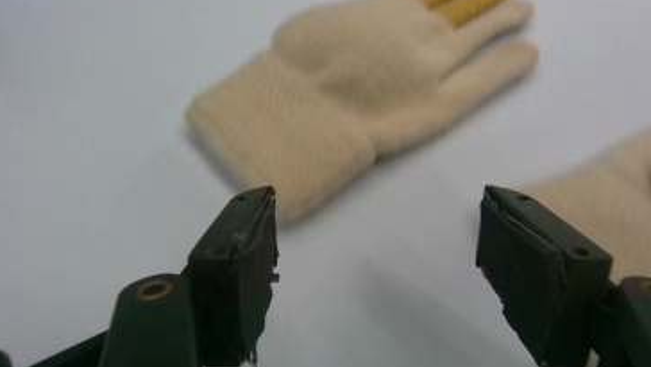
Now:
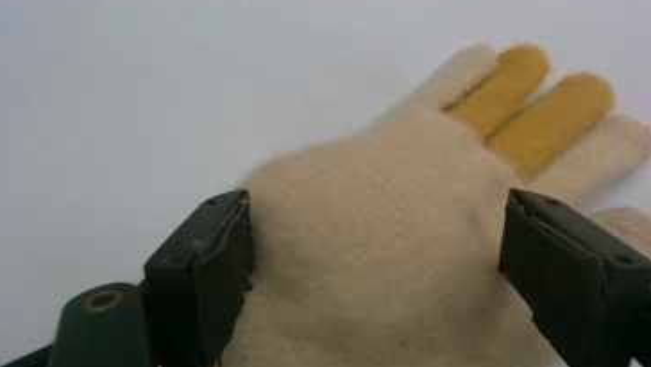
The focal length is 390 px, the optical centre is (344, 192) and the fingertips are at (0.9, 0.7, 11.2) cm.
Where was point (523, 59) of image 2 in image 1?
out of view
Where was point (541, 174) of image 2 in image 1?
[464, 24]
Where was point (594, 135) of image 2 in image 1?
[498, 6]
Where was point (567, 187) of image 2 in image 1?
[481, 29]
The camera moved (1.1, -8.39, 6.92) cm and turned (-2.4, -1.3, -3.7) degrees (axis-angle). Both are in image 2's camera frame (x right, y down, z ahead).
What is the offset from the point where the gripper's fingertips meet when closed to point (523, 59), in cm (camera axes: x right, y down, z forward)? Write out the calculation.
In image 1: out of view, so can't triangulate
Estimated depth ≈ 14.6 cm
Right of the camera = (x - centre x) * depth / focal length = (523 - 344) * 14.6 / 390 = 6.7 cm
Down from the camera = (y - centre y) * depth / focal length = (59 - 192) * 14.6 / 390 = -5.0 cm
Offset = (right, down, depth) - fingertips = (6.7, -5.0, 14.6) - (0.9, 0.7, 11.2) = (5.8, -5.7, 3.4) cm
Would closing now pinch that exact spot? no
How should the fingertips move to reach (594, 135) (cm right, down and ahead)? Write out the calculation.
In image 1: (498, 6)
Lens distortion: small
Corrected for the turn = (498, 6) rotated by (2.4, 1.3, 3.7) degrees = (524, -5)
Disparity in y = -5 - 135 = -140 px
Pixels from centre = -5 - 192 = -197 px
Depth = (focal length * move down - pixels from centre * move ahead) / disparity = (390 * (-8.39) - (-197) * 6.92) / (-140) = (-3272.1 - (-1363.24)) / (-140) = -1908.86 / (-140) = 13.6 cm
Right of the camera = (x - centre x) * depth / focal length = (594 - 344) * 13.6 / 390 = 8.7 cm
Down from the camera = (y - centre y) * depth / focal length = (135 - 192) * 13.6 / 390 = -2.0 cm
Offset = (right, down, depth) - fingertips = (8.7, -2.0, 13.6) - (0.9, 0.7, 11.2) = (7.8, -2.7, 2.4) cm
Would closing now pinch that exact spot? no
